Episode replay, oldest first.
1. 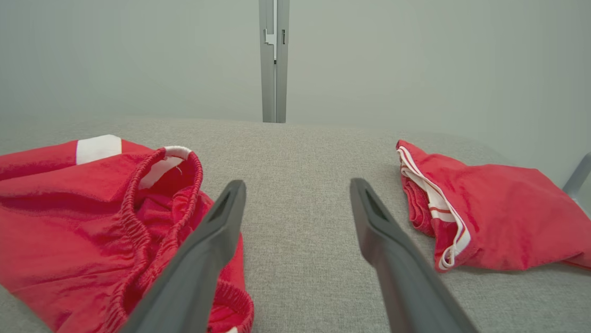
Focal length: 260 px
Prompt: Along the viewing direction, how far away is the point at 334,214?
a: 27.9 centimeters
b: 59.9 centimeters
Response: a

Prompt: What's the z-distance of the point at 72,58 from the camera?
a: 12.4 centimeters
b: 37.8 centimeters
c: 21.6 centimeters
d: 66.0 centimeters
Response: d

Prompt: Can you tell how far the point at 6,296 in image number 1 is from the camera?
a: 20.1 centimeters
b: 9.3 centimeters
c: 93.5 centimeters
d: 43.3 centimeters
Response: a

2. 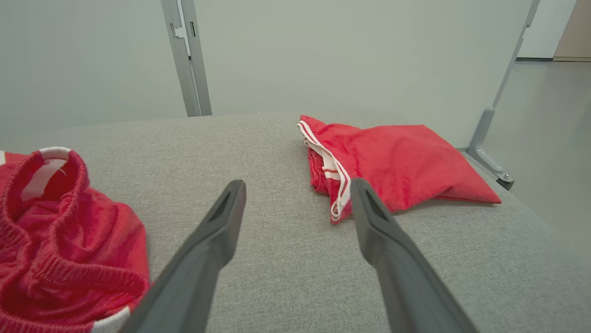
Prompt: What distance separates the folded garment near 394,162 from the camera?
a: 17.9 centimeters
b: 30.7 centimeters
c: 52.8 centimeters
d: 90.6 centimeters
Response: b

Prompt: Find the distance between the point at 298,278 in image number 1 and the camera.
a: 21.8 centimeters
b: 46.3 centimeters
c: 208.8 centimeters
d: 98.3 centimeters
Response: a

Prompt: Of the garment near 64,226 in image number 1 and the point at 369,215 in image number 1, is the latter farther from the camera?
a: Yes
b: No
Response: b

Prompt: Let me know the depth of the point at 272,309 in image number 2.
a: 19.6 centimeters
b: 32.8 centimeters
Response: a

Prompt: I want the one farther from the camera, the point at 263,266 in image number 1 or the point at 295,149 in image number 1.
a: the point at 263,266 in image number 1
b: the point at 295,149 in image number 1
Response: b

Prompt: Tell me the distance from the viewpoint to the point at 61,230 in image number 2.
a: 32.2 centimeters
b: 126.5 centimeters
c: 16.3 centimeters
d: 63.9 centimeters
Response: c

